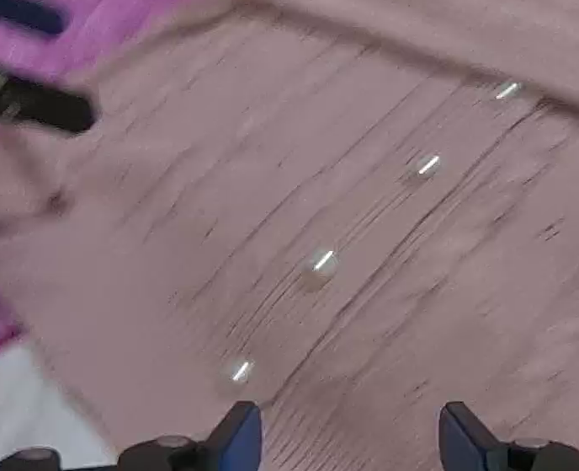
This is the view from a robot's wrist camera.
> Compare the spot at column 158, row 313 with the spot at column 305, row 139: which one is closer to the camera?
It's the spot at column 158, row 313.
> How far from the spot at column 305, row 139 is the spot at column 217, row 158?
That's roughly 46 mm.
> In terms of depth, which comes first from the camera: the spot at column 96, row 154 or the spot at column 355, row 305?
The spot at column 355, row 305 is closer.
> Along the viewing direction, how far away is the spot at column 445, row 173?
Estimated at 290 mm.
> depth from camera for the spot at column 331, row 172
Maybe 302 mm.
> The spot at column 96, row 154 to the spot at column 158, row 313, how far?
My estimate is 116 mm.
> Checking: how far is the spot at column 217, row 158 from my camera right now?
It's about 321 mm away.
